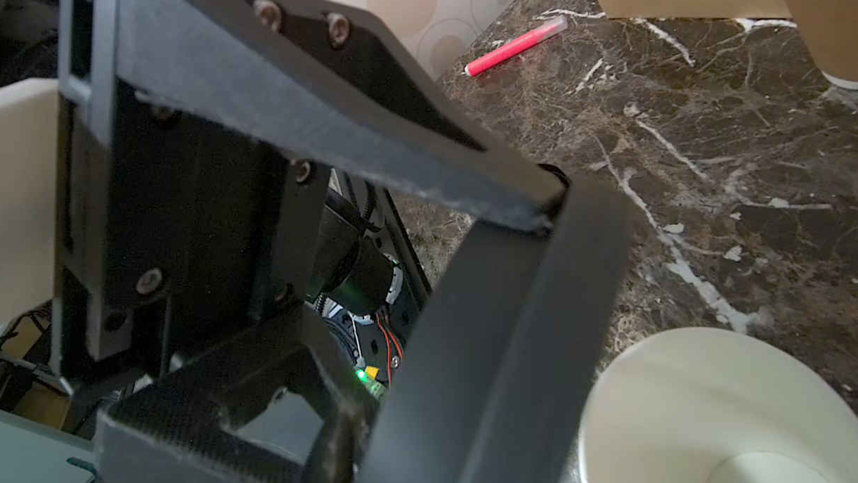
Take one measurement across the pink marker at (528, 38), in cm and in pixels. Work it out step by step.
Actual span ≈ 12.8 cm
Opposite edges: (466, 73), (565, 19)
Apparent span = √((565 - 466)² + (73 - 19)²) = 113 px
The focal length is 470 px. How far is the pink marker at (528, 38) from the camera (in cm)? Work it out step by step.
Depth = focal length · actual span / apparent span = 470 · 12.8 / 113 = 53.2 cm
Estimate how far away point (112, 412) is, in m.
0.11
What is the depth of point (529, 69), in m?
0.54
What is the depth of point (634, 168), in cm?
37.2
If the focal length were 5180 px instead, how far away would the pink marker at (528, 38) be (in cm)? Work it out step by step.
Depth = focal length · actual span / apparent span = 5180 · 12.8 / 113 = 586.8 cm
